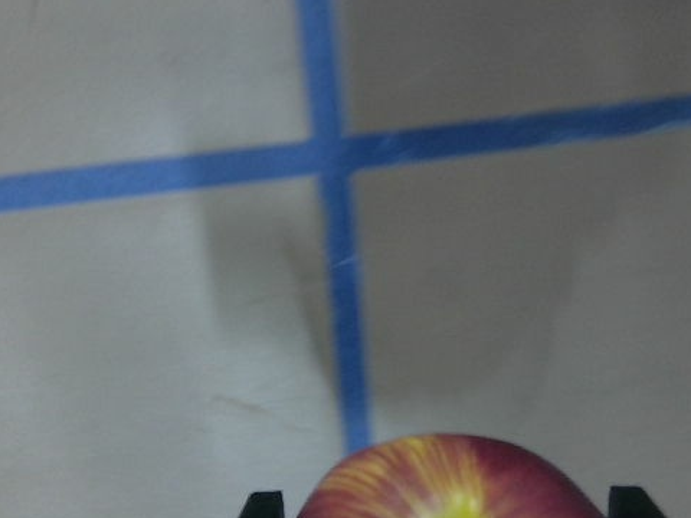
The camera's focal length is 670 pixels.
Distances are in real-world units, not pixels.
Say how far point (552, 76) is from point (87, 102). No need to be exact. Answer in a sentence.
The 3D distance between point (552, 76) and point (87, 102) comes to 15 centimeters.

Depth of point (210, 179) from the viewer? No need to be exact. Answer in a sentence.
Point (210, 179) has a depth from the camera of 22 centimeters.

How much distance separates the camera from point (87, 102)? No need to be exact. Answer in a sentence.
Relative to the camera, point (87, 102) sits at a depth of 22 centimeters.

Range to point (153, 285)? No need to be exact. Answer in a sentence.
The z-distance from the camera to point (153, 285) is 23 centimeters.

Find the distance between point (173, 51) and the camera. No need to be exact. Answer in a sentence.
From the viewpoint of this photo, point (173, 51) is 21 centimeters away.

Find the depth of point (71, 203). No need to be exact. Answer in a sentence.
The camera is separated from point (71, 203) by 23 centimeters.

